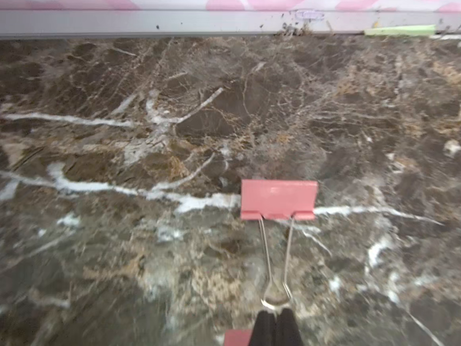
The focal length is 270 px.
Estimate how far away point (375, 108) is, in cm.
22.0
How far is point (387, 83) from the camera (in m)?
0.23
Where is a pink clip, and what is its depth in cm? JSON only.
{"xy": [271, 198], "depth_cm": 17.7}
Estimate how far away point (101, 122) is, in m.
0.18
